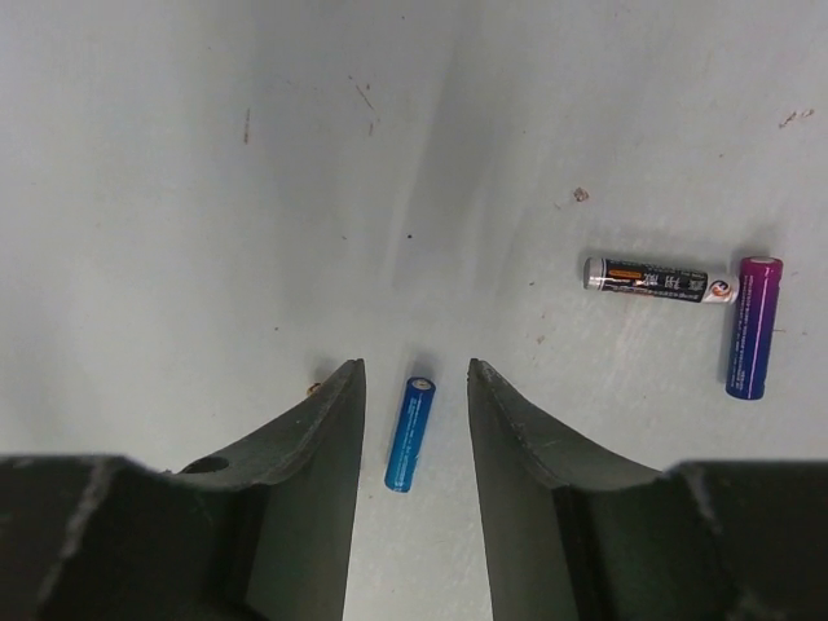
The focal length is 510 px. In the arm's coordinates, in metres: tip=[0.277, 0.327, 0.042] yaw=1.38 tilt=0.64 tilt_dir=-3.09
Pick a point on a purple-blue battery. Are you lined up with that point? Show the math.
Purple-blue battery: pixel (760, 274)
Where the gripper would land if lowered straight down: (429, 344)
Offset right in the image ≈ 0.095 m
Offset up in the image ≈ 0.029 m
Image right, in the arm's axes = (cos(yaw), sin(yaw)) = (cos(1.38), sin(1.38)) = (0.190, 0.982)
Image up, in the arm's axes = (-sin(yaw), cos(yaw)) = (-0.982, 0.190)
Move = offset right × image right + offset up × image up = 0.095 × (0.190, 0.982) + 0.029 × (-0.982, 0.190) = (-0.010, 0.099) m
Goal = tip + move = (0.277, 0.327) + (-0.010, 0.099) = (0.267, 0.426) m
Length of the move = √((-0.010)² + 0.099²) = 0.100 m
Lined up (within 0.02 m)? 0.100 ≥ 0.02, so no
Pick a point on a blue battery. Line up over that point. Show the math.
Blue battery: pixel (418, 397)
Where the gripper would land if lowered straight down: (429, 344)
Offset right in the image ≈ -0.003 m
Offset up in the image ≈ -0.016 m
Image right, in the arm's axes = (cos(yaw), sin(yaw)) = (cos(1.38), sin(1.38)) = (0.190, 0.982)
Image up, in the arm's axes = (-sin(yaw), cos(yaw)) = (-0.982, 0.190)
Move = offset right × image right + offset up × image up = -0.003 × (0.190, 0.982) + (-0.016) × (-0.982, 0.190) = (0.015, -0.006) m
Goal = tip + move = (0.277, 0.327) + (0.015, -0.006) = (0.292, 0.321) m
Length of the move = √(0.015² + (-0.006)²) = 0.016 m
Already lined up (within 0.02 m)? 0.016 < 0.02, so yes
